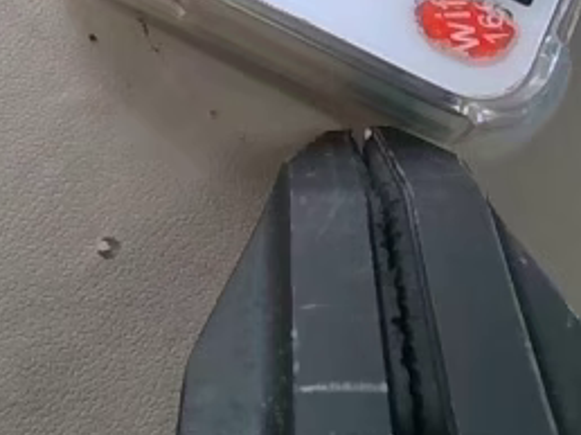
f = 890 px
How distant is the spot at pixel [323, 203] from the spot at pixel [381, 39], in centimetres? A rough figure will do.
I get 2 cm.
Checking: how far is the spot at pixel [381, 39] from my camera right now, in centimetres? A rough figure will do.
Depth: 9 cm.
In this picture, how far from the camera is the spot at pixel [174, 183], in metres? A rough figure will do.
It's roughly 0.10 m from the lens.
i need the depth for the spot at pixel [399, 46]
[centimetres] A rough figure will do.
9 cm, roughly.
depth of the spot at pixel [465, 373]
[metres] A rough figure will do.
0.06 m or so.
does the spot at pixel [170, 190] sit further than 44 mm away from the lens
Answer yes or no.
yes
